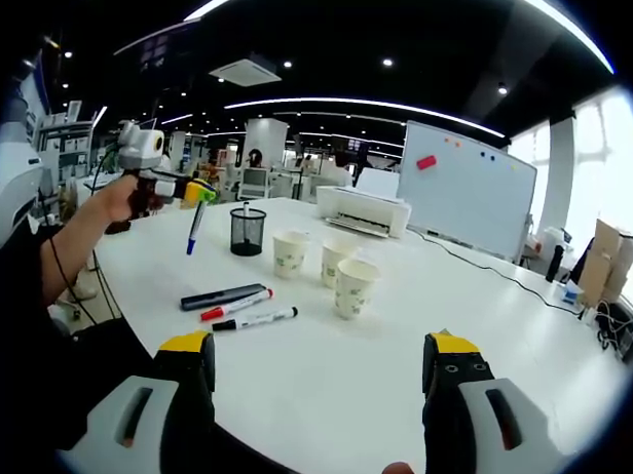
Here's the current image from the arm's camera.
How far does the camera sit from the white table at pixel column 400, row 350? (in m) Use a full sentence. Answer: The distance between the lens and the white table at pixel column 400, row 350 is 0.271 m.
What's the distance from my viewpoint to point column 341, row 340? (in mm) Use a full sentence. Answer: Relative to the camera, point column 341, row 340 sits at a depth of 285 mm.
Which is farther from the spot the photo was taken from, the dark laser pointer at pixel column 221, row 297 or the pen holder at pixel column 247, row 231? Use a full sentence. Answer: Of the dark laser pointer at pixel column 221, row 297 and the pen holder at pixel column 247, row 231, the more remote from the camera is the pen holder.
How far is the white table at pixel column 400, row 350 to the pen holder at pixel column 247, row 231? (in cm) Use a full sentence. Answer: The estimated distance from the pen holder at pixel column 247, row 231 to the white table at pixel column 400, row 350 is 39.5 cm.
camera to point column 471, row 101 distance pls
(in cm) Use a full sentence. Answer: In this image, the depth of point column 471, row 101 is roughly 246.0 cm.
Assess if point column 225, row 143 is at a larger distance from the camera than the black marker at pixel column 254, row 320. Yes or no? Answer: Yes
